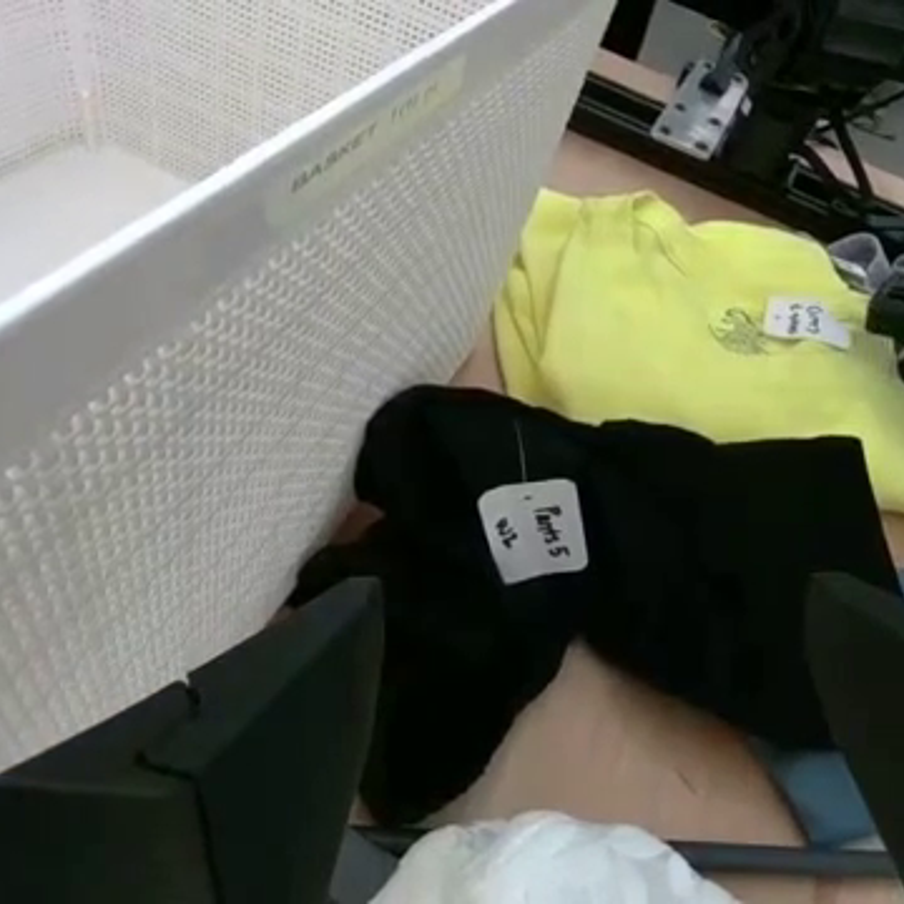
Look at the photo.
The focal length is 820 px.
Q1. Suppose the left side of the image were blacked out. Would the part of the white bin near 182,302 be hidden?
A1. Yes

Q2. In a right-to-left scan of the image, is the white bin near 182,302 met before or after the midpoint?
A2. After

